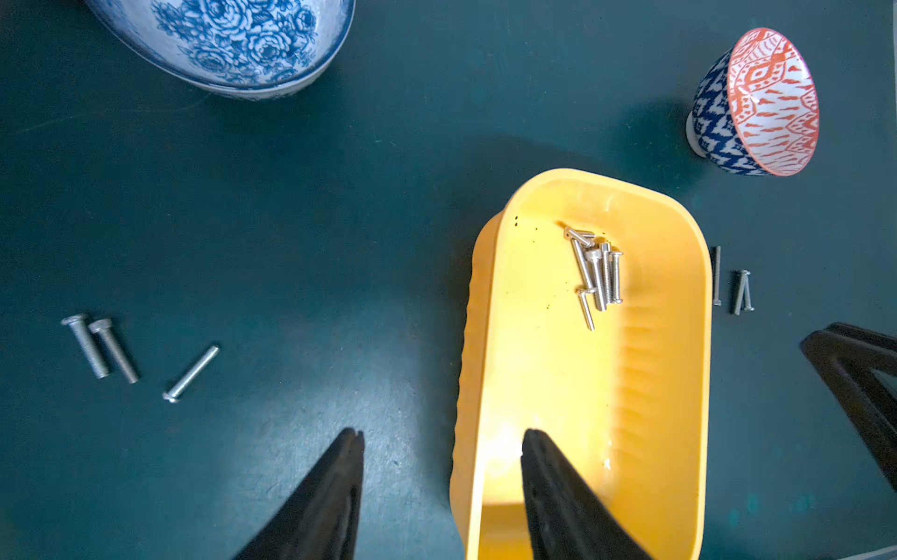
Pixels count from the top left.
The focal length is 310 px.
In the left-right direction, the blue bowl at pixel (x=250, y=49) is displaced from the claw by 4 inches to the left.
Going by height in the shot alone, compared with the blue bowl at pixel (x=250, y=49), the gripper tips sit lower.
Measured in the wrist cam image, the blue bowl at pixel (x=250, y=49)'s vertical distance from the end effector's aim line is 4 inches up.
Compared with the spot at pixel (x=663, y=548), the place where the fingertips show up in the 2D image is higher.
